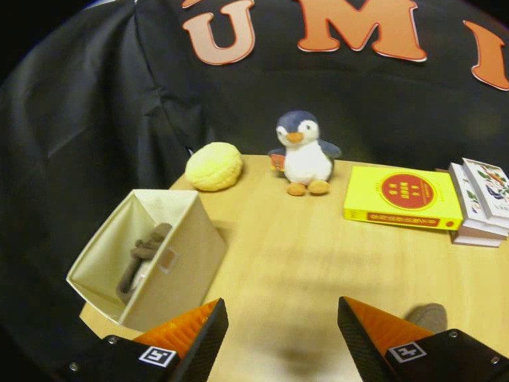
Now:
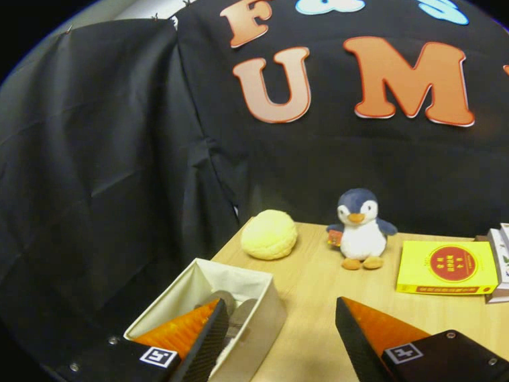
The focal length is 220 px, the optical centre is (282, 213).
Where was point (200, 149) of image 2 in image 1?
[152, 98]
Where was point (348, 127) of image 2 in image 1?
[294, 63]
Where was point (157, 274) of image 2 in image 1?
hidden
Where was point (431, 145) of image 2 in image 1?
[380, 75]
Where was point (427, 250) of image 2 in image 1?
[378, 175]
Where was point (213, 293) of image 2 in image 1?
[156, 226]
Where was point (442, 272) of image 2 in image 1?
[396, 198]
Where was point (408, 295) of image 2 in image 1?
[358, 223]
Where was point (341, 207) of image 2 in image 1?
[279, 128]
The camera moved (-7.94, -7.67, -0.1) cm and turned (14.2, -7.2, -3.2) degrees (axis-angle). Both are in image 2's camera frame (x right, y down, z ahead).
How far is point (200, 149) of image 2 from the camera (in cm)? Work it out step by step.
Same point in image 1: (152, 98)
Lens distortion: too large to triangulate
Depth by eye ≈ 94.9 cm
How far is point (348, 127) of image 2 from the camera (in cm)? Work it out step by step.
Same point in image 1: (294, 63)
Lens distortion: too large to triangulate
Depth by eye ≈ 62.7 cm
